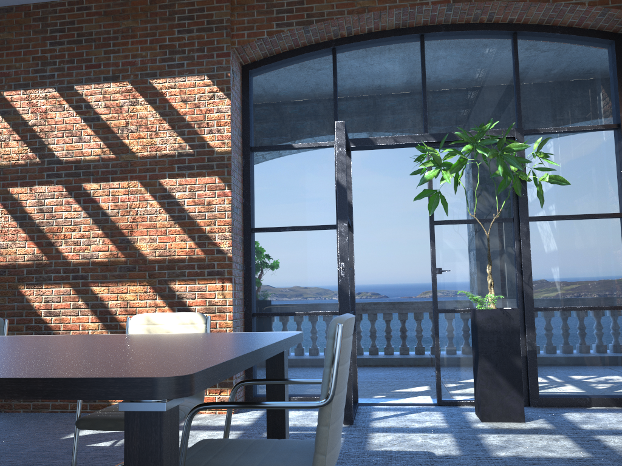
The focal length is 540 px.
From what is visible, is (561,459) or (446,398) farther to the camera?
(446,398)

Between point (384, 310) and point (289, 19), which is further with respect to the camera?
point (384, 310)

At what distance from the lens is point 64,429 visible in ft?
14.1

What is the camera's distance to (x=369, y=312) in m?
8.43

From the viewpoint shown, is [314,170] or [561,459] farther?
[314,170]

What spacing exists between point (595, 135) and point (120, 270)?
15.0 feet

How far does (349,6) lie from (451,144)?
5.20 feet

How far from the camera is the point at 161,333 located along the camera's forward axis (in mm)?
3093

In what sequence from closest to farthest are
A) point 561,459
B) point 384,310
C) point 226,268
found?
point 561,459, point 226,268, point 384,310

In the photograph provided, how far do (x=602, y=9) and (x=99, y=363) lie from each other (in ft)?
16.5

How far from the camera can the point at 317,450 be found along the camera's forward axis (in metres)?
1.78

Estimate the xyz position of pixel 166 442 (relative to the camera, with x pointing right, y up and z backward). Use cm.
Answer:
(-35, -45, -130)

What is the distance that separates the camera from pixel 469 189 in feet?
16.7

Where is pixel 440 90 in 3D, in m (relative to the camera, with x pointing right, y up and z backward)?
(1.25, 1.59, -5.20)

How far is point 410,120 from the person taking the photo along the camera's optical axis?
522 centimetres

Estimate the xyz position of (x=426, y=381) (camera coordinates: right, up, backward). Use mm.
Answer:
(1375, -1510, -6397)

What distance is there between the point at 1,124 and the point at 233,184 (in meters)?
2.44

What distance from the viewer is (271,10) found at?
16.5ft

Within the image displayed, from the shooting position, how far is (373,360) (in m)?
7.93

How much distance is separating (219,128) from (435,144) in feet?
6.71

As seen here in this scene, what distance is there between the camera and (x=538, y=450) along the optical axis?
341cm

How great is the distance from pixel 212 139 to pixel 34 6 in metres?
2.35

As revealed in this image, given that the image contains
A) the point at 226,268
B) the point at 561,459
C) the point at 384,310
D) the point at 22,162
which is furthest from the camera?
the point at 384,310
